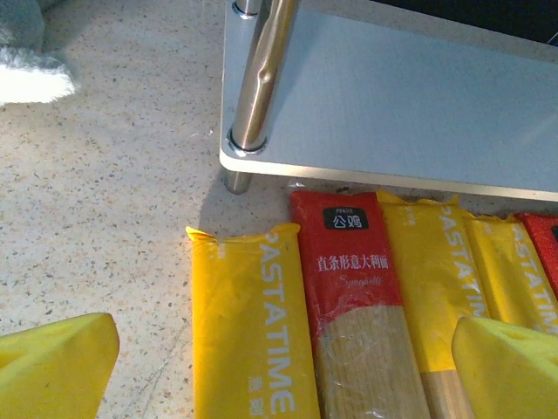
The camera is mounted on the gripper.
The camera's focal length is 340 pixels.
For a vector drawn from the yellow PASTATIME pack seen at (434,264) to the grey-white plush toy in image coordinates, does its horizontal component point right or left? left
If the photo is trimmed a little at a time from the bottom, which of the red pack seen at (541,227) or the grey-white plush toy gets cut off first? the red pack
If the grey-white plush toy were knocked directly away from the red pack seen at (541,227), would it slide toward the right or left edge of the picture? left
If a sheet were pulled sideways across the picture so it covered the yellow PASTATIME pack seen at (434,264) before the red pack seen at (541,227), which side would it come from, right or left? left
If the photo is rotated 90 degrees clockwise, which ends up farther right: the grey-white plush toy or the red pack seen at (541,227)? the grey-white plush toy
